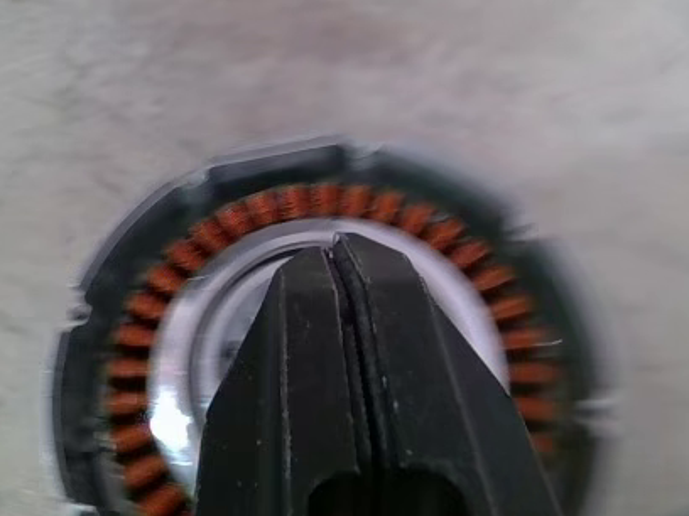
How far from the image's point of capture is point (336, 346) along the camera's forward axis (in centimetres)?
7.0

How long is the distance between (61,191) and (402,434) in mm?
132

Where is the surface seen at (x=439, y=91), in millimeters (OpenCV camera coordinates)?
(26, -45, 181)

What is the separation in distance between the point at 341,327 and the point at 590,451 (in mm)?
56

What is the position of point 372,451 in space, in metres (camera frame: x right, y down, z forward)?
(0.002, 0.017, 0.062)

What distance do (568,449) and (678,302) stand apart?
63 mm

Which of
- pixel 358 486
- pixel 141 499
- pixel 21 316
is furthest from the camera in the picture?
pixel 21 316

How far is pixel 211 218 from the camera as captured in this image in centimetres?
11.9

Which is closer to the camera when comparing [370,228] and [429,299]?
[429,299]

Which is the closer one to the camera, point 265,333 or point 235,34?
point 265,333

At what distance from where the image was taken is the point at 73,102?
175mm

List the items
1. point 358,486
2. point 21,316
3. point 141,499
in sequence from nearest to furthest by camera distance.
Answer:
point 358,486 < point 141,499 < point 21,316

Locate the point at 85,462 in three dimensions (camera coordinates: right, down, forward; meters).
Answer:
(-0.040, 0.032, 0.102)

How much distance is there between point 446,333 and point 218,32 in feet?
0.48

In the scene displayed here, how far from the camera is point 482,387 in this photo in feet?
0.22

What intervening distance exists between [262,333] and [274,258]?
0.04 meters

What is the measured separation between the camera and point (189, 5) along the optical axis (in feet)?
0.63

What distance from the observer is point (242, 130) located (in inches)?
6.84

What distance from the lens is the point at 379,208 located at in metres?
0.12

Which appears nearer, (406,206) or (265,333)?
(265,333)

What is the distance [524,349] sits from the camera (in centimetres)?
11.1

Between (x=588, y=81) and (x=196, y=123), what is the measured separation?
0.349ft

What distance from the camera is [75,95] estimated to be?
0.578 ft
